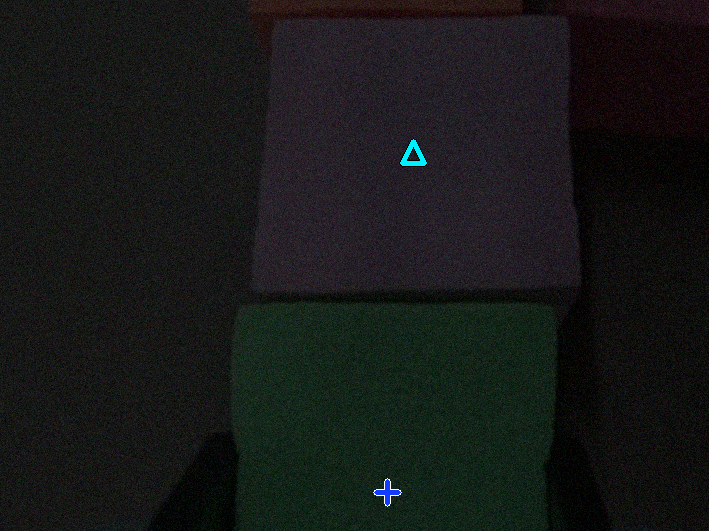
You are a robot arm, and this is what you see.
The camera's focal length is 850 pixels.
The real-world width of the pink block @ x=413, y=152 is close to 2.4 inches.
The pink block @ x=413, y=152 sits 6.7 inches from the camera.
